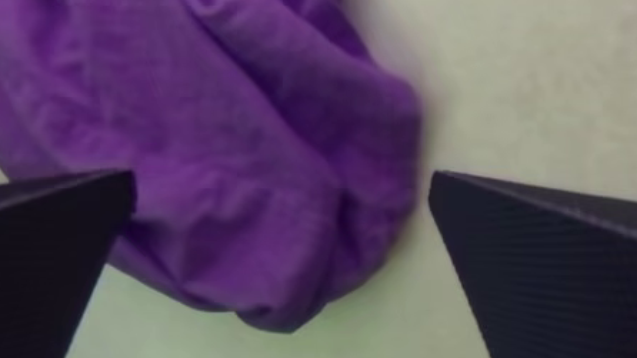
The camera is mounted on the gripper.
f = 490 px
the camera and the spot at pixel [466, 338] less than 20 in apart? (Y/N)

Y

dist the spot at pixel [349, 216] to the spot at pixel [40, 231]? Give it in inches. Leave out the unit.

5.4

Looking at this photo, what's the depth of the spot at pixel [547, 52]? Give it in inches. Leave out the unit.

6.5

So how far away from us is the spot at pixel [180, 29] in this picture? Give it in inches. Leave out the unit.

7.4

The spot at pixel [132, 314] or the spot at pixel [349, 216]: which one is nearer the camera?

spot at pixel [349, 216]

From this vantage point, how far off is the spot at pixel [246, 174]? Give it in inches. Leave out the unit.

7.6

